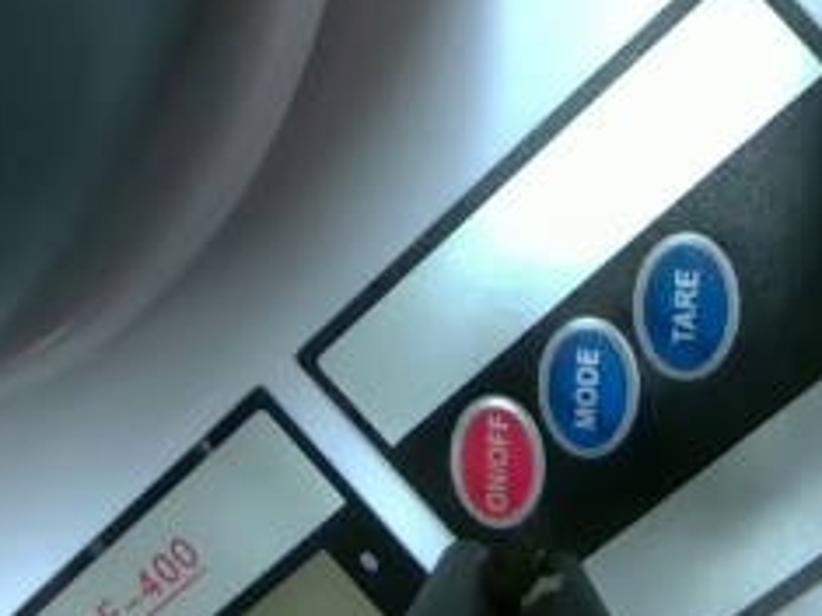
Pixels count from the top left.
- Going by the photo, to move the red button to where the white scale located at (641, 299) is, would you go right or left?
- Right
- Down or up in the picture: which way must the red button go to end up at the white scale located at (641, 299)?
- Up
